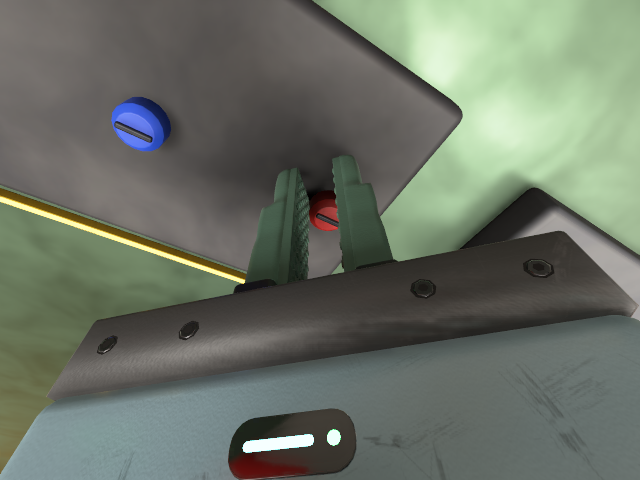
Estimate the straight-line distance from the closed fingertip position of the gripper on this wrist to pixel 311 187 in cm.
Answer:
0.6

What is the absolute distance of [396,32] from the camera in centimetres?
12.8

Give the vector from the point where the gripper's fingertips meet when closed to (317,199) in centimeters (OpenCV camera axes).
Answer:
(-0.1, 0.9, 0.0)

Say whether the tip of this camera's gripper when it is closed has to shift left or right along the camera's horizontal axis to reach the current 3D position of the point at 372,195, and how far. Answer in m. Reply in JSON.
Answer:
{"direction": "right", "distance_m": 0.019}

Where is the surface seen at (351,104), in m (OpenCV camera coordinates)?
(0.013, -0.056, 0.127)

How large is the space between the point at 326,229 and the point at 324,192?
0.74 inches

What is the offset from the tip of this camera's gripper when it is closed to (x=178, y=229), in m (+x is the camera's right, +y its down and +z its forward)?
(-0.078, 0.023, 0.019)

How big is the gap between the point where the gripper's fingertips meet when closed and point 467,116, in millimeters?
79

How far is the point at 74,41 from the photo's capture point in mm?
112

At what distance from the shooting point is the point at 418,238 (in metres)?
0.20

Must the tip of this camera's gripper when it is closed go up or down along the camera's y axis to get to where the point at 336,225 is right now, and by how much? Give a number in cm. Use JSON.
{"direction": "down", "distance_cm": 2.2}

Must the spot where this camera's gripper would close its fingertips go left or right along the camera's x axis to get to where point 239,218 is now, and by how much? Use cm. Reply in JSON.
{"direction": "left", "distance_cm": 4.3}

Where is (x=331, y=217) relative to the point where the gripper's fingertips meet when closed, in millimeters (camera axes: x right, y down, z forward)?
(6, 18, 1)

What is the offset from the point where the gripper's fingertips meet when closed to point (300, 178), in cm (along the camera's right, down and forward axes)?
(-0.9, 0.1, -0.7)

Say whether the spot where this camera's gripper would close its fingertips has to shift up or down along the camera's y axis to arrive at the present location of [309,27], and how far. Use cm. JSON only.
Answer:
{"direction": "up", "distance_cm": 4.7}

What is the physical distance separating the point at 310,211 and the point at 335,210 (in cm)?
1.3

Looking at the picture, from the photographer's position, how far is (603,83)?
14.2 centimetres

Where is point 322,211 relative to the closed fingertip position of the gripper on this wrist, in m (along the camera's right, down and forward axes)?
(0.001, 0.015, -0.001)

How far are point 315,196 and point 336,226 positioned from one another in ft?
0.06

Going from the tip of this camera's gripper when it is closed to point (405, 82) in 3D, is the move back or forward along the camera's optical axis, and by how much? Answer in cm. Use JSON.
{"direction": "back", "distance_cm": 2.8}
